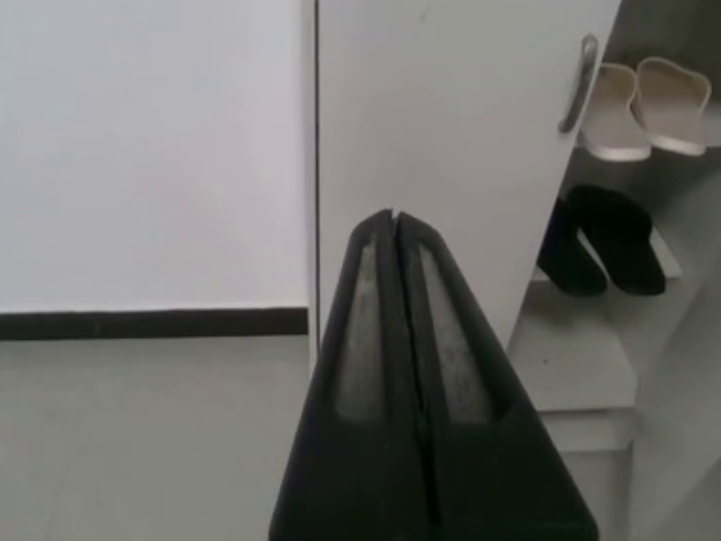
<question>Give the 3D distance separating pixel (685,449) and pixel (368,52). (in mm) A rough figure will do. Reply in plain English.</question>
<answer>The real-world distance between pixel (685,449) and pixel (368,52) is approximately 677 mm.</answer>
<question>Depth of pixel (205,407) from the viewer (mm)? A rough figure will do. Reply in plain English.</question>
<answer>Along the camera's viewing axis, pixel (205,407) is 973 mm out.</answer>
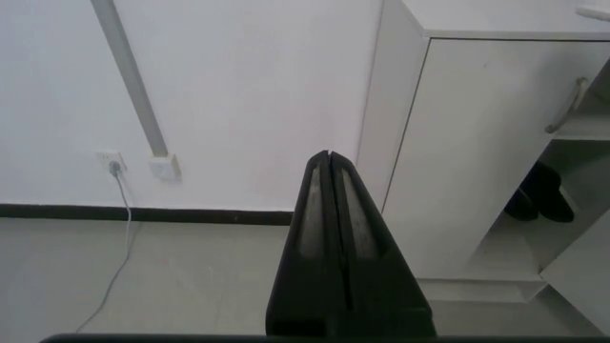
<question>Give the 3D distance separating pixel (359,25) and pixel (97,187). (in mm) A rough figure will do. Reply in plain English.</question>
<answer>The real-world distance between pixel (359,25) and pixel (97,187) is approximately 863 mm.</answer>
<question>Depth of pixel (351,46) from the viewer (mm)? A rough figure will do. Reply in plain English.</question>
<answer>Along the camera's viewing axis, pixel (351,46) is 632 mm out.</answer>
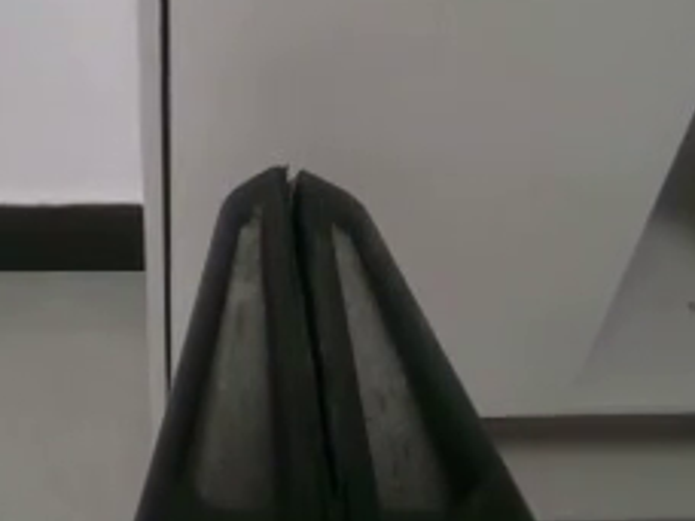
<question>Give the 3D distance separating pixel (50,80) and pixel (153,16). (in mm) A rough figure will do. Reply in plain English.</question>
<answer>The real-world distance between pixel (50,80) and pixel (153,16) is approximately 345 mm.</answer>
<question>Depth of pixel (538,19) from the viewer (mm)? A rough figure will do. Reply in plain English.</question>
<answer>Along the camera's viewing axis, pixel (538,19) is 398 mm out.</answer>
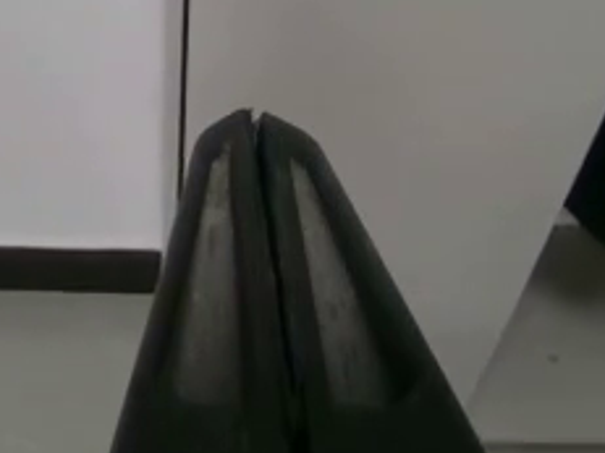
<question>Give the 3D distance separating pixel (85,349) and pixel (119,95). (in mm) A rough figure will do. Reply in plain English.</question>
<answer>The real-world distance between pixel (85,349) and pixel (119,95) is approximately 279 mm.</answer>
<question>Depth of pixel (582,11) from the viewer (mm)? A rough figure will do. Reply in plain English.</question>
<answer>Along the camera's viewing axis, pixel (582,11) is 425 mm out.</answer>
